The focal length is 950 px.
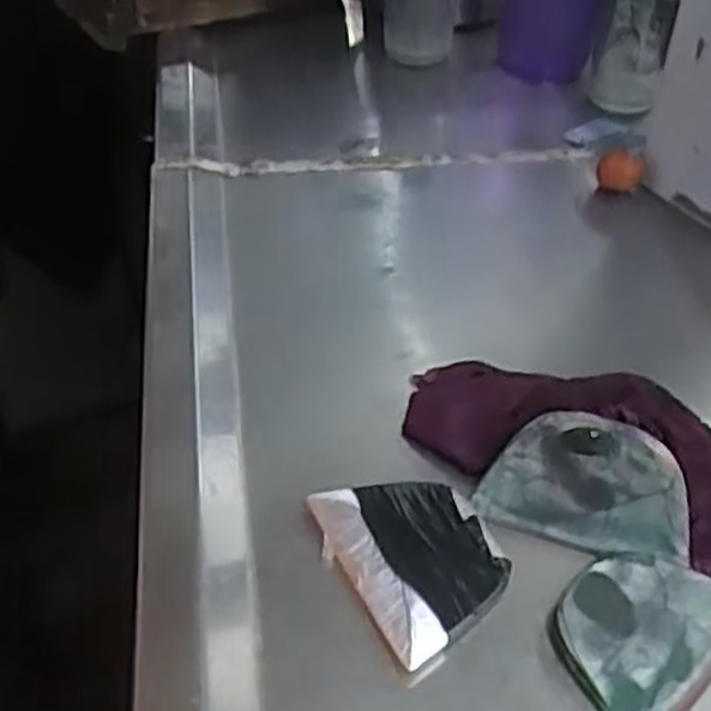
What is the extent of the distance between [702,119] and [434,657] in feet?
1.220

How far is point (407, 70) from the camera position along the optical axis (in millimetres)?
754

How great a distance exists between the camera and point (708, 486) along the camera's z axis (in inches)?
15.57

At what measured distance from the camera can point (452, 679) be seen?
1.130 feet

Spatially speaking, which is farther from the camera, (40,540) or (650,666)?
(40,540)

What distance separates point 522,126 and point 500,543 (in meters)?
0.414

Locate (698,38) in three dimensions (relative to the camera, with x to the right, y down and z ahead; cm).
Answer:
(19.7, -18.2, 54.3)

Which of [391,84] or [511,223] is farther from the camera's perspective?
[391,84]

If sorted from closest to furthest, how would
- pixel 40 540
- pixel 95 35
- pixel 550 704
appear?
pixel 550 704, pixel 95 35, pixel 40 540

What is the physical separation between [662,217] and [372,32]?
1.001 feet

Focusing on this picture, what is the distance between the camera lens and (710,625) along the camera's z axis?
0.363 metres

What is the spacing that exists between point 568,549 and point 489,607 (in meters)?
0.045

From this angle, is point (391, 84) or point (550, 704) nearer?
point (550, 704)

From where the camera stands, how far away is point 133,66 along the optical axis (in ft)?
2.545

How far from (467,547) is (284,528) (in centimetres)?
7.7

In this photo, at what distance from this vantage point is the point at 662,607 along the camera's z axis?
14.35 inches

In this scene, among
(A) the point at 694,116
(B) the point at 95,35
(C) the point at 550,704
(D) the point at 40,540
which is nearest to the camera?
(C) the point at 550,704

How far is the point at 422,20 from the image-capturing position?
0.732 metres

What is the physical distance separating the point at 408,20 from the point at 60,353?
0.810 m

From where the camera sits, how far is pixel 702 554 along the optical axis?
37.8 centimetres

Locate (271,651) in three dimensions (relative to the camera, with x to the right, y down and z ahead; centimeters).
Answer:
(-3.1, 10.8, 34.9)

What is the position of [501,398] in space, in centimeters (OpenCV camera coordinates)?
(6.7, 2.0, 43.4)

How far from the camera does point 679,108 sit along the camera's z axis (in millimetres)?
572
